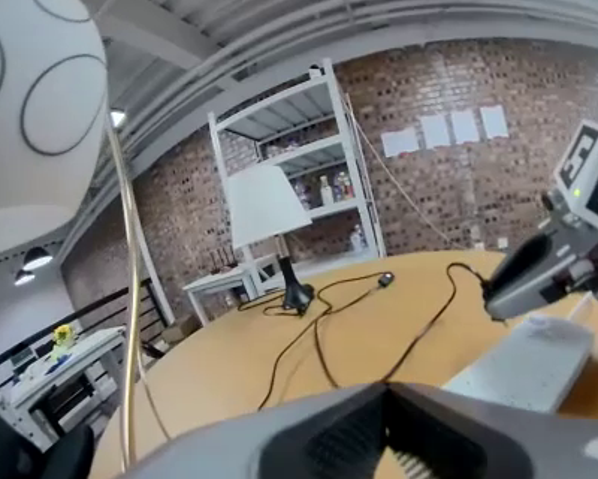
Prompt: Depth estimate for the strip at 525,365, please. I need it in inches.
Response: 4.3

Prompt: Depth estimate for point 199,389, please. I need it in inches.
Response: 13.1

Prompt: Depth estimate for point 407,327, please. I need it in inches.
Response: 11.8

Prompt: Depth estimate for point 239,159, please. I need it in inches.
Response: 86.8

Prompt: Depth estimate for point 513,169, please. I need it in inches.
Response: 50.0

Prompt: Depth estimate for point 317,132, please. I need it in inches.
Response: 73.8

